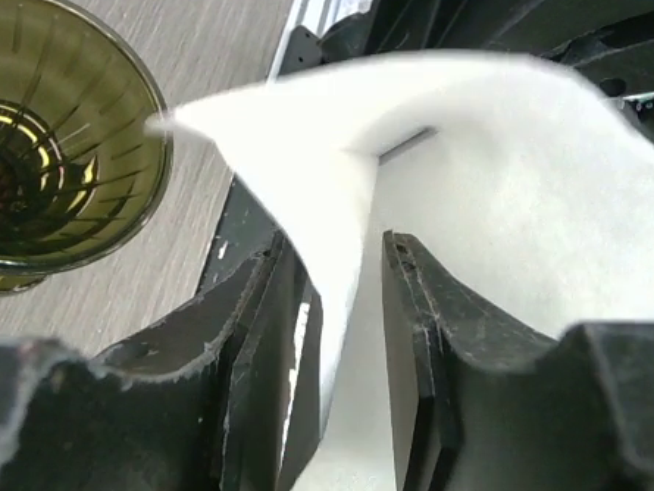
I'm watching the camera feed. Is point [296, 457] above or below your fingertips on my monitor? Point [296, 457] appears below the fingertips in the shot.
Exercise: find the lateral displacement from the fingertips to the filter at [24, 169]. I'd say 13.8cm to the left.
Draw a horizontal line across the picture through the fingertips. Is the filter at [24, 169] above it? Yes.
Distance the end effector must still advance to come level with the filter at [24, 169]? Roughly 7.8cm.
